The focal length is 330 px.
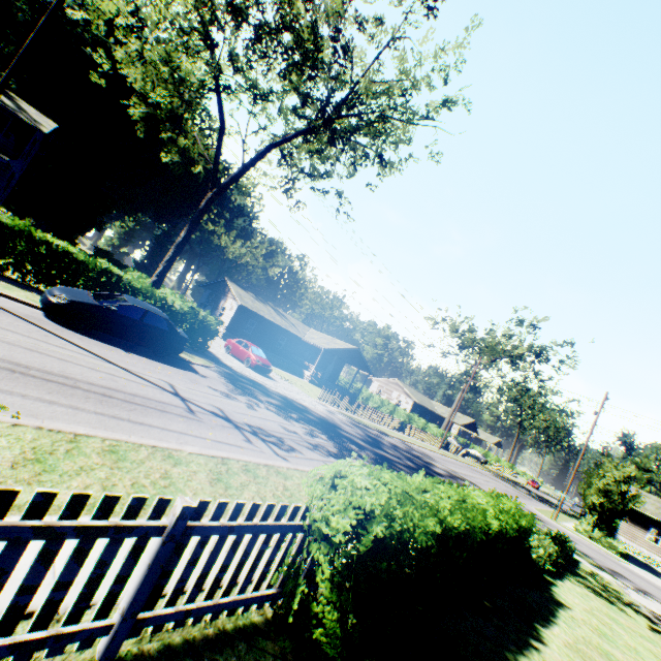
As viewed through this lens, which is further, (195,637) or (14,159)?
(14,159)

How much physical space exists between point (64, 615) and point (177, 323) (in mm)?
16729

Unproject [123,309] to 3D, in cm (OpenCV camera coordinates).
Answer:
(-757, -77, 1209)

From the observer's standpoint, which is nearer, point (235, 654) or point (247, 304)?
point (235, 654)

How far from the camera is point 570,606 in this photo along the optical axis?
360 inches

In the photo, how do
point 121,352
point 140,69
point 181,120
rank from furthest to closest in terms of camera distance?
point 181,120 > point 140,69 > point 121,352

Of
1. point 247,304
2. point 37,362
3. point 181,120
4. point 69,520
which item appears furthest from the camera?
point 181,120

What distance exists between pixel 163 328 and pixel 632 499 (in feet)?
120

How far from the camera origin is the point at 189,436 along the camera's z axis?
7430 millimetres

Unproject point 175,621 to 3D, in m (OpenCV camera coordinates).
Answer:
(-1.40, 2.62, 2.98)

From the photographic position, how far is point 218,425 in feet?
29.8

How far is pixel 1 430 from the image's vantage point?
4.34m

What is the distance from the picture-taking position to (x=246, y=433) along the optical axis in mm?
9617

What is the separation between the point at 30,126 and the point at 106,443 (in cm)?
3345

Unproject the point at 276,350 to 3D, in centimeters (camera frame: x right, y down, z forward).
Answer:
(-684, 254, 4169)

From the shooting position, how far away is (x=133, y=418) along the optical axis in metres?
6.87

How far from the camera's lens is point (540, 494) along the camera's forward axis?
58.9m

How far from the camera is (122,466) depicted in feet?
16.1

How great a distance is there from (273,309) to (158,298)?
26929mm

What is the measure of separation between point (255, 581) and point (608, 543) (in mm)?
35041

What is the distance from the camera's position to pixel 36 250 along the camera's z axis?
535 inches

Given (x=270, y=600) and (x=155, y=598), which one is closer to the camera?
(x=155, y=598)

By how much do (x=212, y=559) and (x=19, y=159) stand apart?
120 feet
